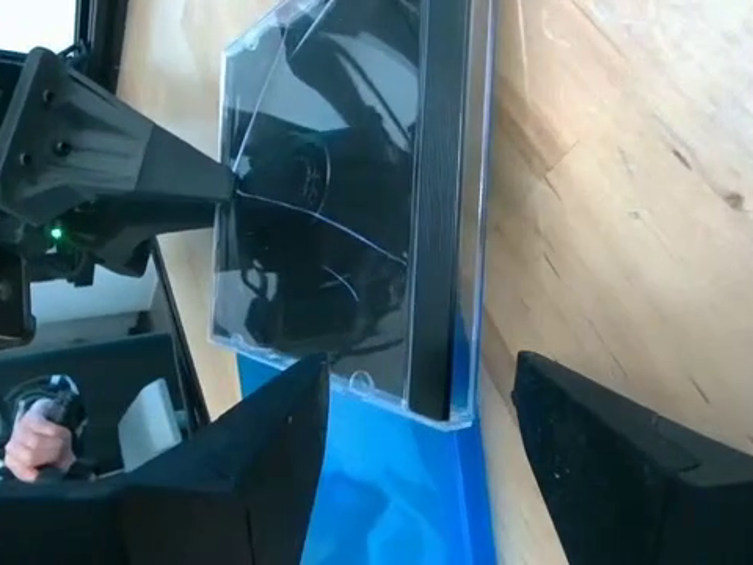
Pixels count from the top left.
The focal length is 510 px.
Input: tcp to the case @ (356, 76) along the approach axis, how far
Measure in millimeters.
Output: ~58mm
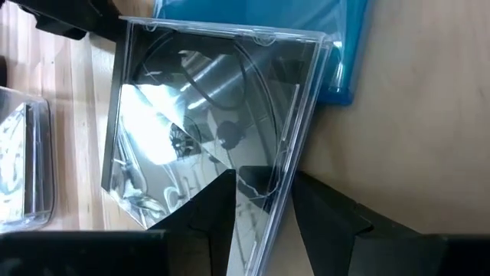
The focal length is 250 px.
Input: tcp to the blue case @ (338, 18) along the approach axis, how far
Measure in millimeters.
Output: ~18mm
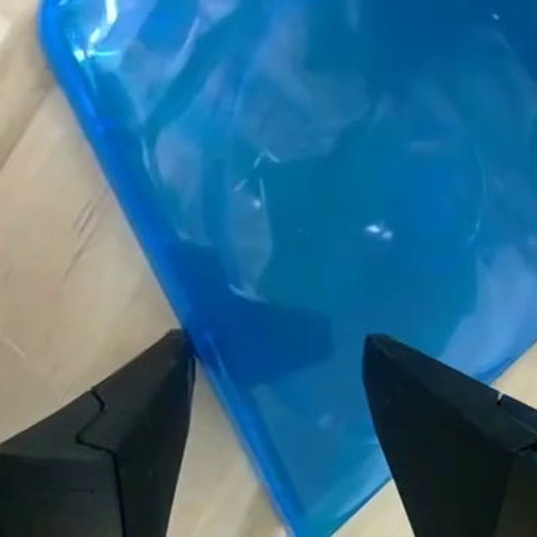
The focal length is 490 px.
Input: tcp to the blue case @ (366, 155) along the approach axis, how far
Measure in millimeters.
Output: ~24mm
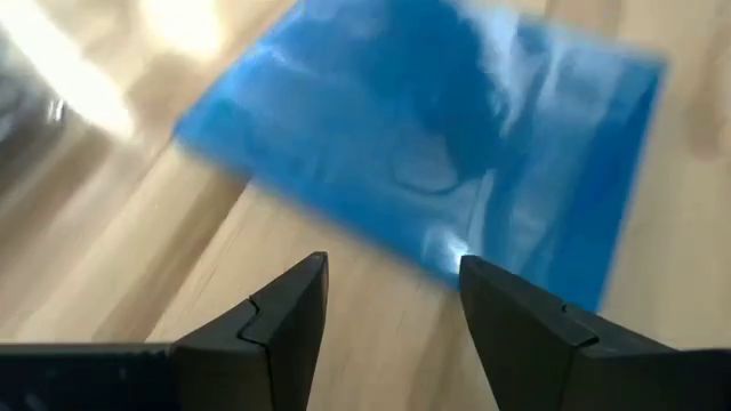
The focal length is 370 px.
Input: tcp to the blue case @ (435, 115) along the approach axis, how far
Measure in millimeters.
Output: ~68mm
